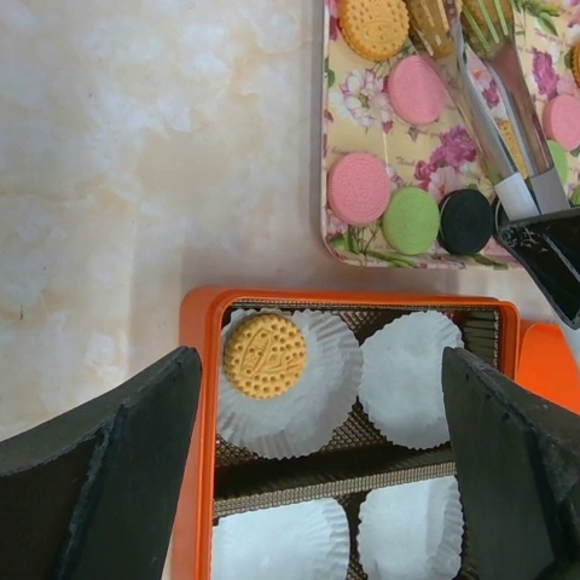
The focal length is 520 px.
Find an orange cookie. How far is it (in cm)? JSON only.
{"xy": [369, 36], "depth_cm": 32.1}
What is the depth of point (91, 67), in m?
0.259
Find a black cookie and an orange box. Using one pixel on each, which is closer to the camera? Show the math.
Black cookie: at (469, 220), depth ≈ 36.5 cm
Orange box: at (209, 301), depth ≈ 25.1 cm
Depths: 25.1 < 36.5
Closer: orange box
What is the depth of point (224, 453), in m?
0.287
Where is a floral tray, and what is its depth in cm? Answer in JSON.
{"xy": [429, 154], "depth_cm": 35.8}
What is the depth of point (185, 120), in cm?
28.3
